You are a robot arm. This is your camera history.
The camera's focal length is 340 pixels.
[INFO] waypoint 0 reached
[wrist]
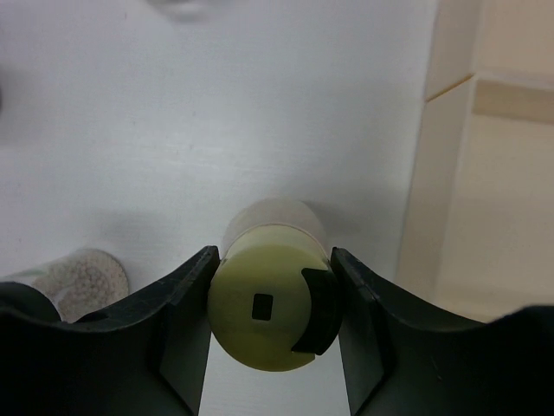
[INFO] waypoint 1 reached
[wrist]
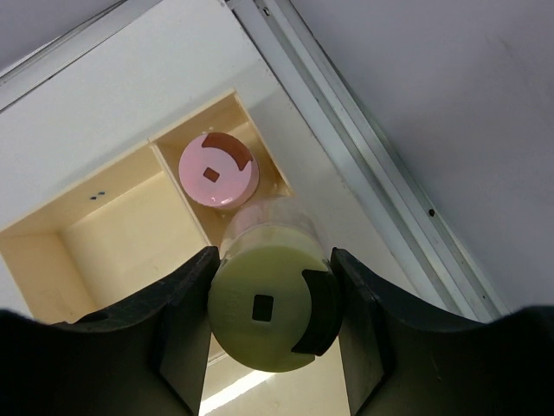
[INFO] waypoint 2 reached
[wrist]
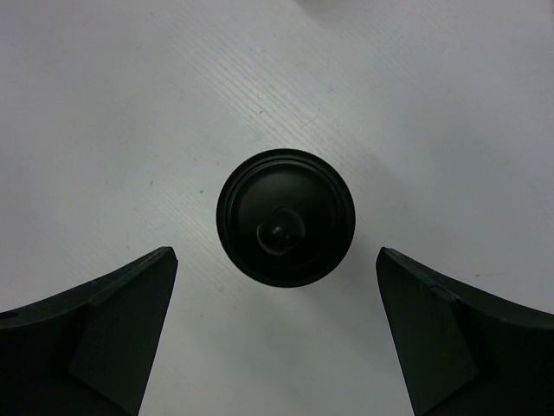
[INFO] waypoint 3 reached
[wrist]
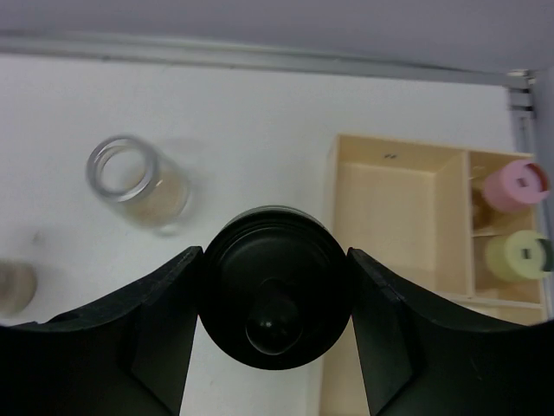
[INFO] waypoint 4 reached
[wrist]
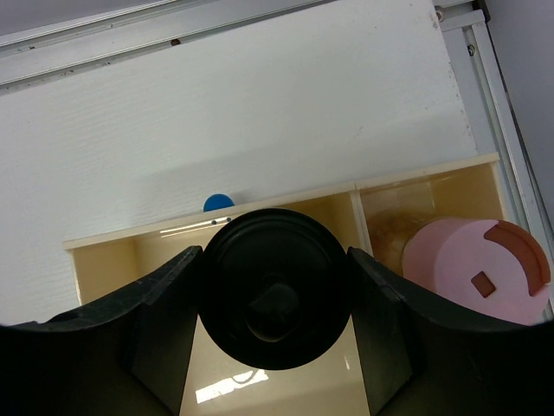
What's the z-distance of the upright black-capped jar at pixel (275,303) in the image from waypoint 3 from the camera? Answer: The camera is 9.9 centimeters from the upright black-capped jar at pixel (275,303) in the image from waypoint 3.
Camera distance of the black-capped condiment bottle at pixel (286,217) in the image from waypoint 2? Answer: The camera is 11.0 centimeters from the black-capped condiment bottle at pixel (286,217) in the image from waypoint 2.
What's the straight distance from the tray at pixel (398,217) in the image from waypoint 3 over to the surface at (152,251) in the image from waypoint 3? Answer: Estimated: 29.9 centimeters.
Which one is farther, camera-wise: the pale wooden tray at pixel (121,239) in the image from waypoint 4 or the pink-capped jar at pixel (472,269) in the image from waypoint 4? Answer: The pale wooden tray is deeper.
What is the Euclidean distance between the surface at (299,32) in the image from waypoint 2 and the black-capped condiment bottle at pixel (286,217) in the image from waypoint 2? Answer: About 18.8 centimeters, straight-line.
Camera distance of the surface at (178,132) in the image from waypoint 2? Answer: Around 25.6 centimeters.
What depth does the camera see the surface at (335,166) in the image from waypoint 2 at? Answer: The camera is 25.0 centimeters from the surface at (335,166) in the image from waypoint 2.
